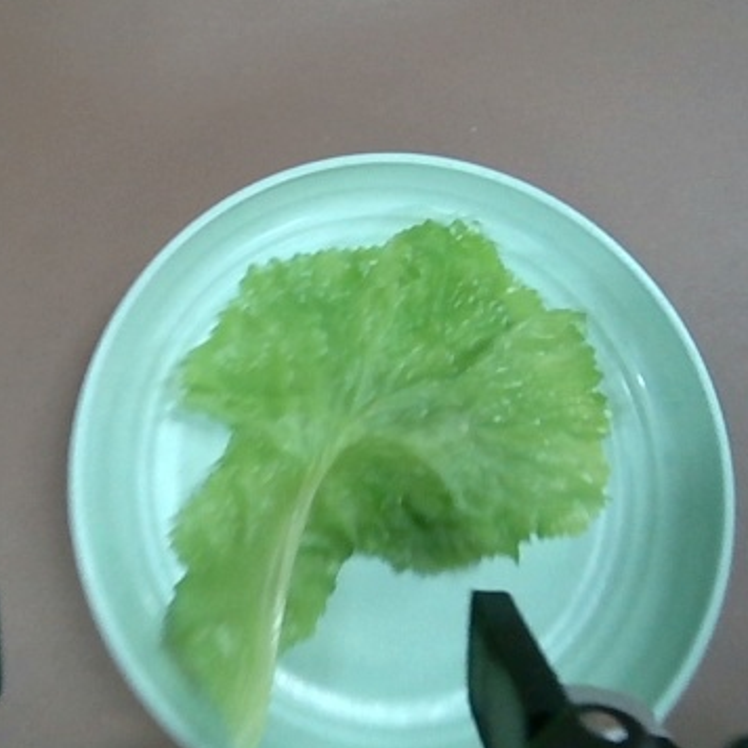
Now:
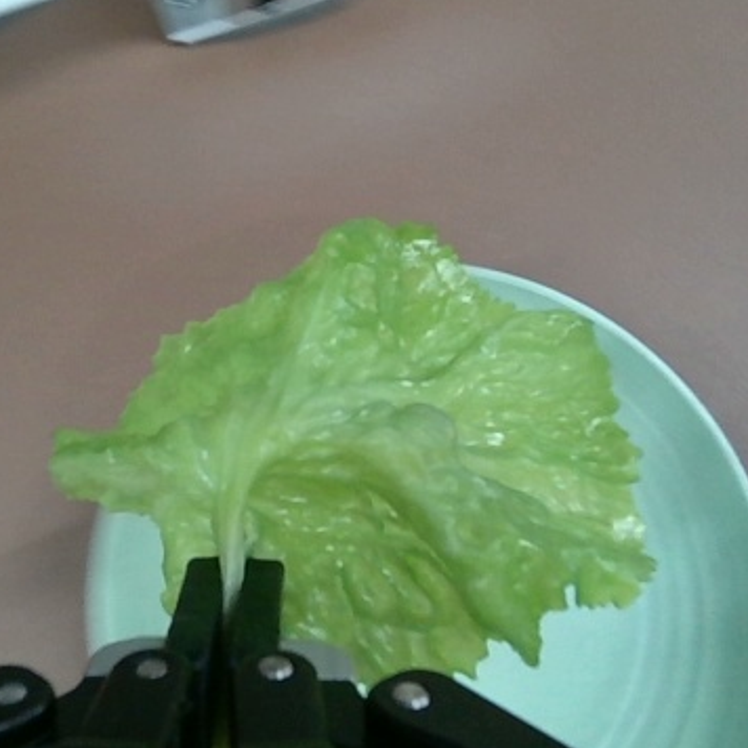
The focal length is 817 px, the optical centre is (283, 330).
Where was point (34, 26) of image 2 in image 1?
out of view
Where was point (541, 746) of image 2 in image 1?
on the gripper
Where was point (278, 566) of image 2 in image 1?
moved
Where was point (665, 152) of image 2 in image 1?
[641, 53]
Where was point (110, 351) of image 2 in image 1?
[79, 232]
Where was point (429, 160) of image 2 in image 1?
[410, 48]
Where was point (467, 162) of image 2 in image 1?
[448, 53]
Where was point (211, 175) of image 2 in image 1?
[185, 52]
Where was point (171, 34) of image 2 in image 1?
out of view
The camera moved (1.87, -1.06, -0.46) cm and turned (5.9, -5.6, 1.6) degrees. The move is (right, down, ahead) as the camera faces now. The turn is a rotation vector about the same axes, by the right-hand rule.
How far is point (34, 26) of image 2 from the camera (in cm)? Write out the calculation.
In image 1: out of view, so can't triangulate
Depth by eye ≈ 33.6 cm
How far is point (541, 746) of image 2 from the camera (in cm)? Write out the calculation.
In image 1: it moves with the camera, so can't triangulate
Depth by eye ≈ 9.9 cm
